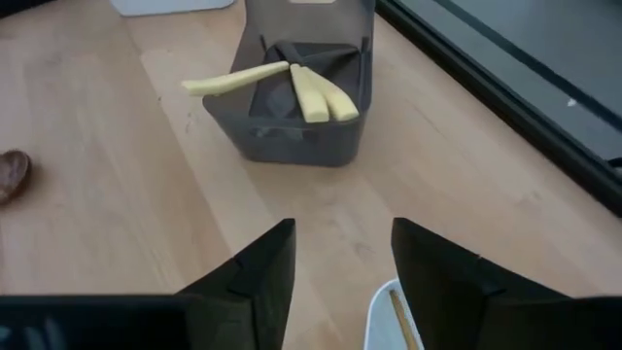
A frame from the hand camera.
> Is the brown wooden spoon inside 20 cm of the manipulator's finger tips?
No.
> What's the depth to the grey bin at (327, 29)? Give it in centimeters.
About 38.3 cm.
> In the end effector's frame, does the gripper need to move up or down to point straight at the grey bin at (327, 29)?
Up.
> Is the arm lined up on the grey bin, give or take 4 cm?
No.
